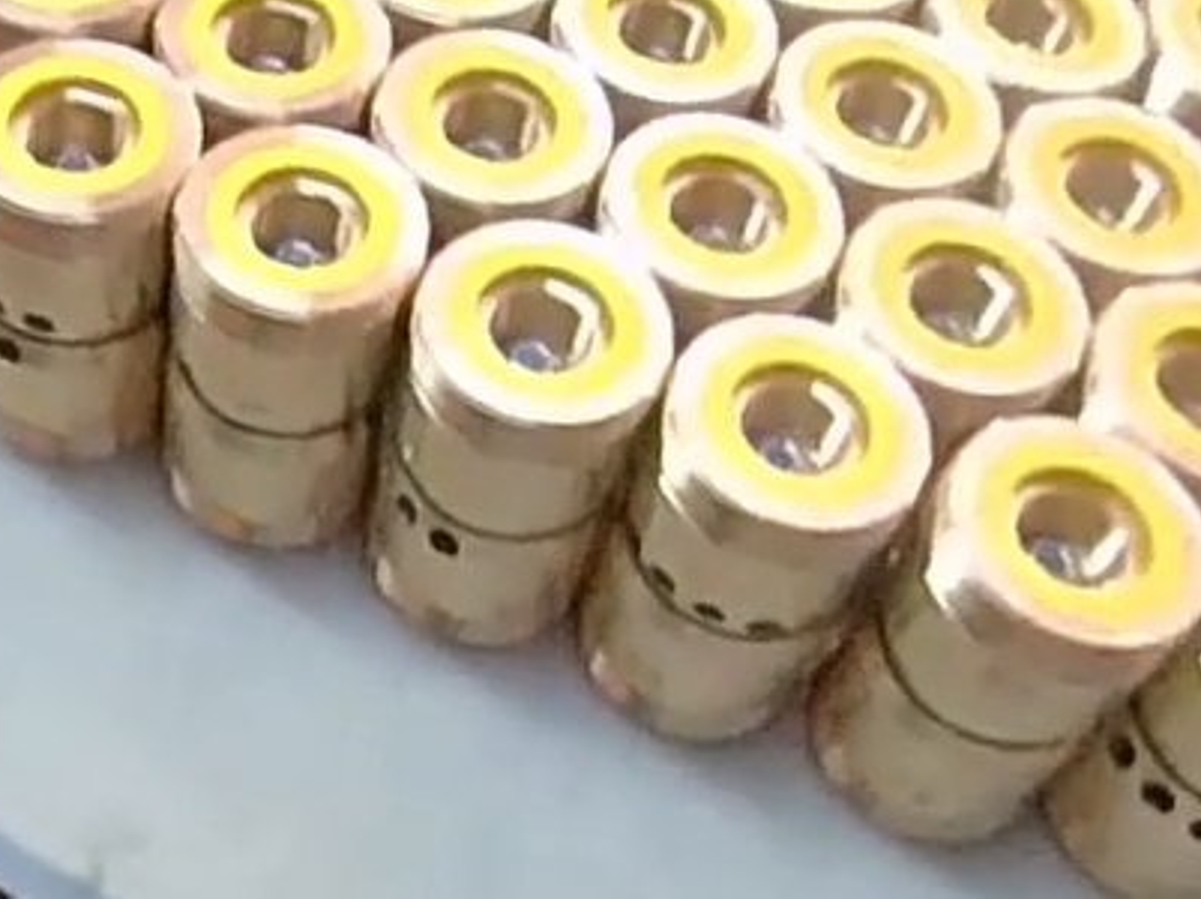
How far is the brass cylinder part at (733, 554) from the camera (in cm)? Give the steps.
Edge pixels: (843, 333), (668, 737)
Actual size ≈ 7.4 cm
Apparent size = √((843 − 668)² + (737 − 333)²) = 440 px
Focal length ≈ 1850 px
Depth = focal length × actual size ÷ apparent size = 1850 × 7.4 ÷ 440 = 31.1 cm
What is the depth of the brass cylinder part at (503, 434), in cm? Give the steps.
Edge pixels: (586, 231), (416, 625)
Actual size ≈ 7.4 cm
Apparent size = √((586 − 416)² + (625 − 231)²) = 429 px
Depth = focal length × actual size ÷ apparent size = 1850 × 7.4 ÷ 429 = 31.9 cm
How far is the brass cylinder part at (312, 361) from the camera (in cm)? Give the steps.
Edge pixels: (328, 127), (215, 531)
Actual size ≈ 7.4 cm
Apparent size = √((328 − 215)² + (531 − 127)²) = 420 px
Depth = focal length × actual size ÷ apparent size = 1850 × 7.4 ÷ 420 = 32.6 cm
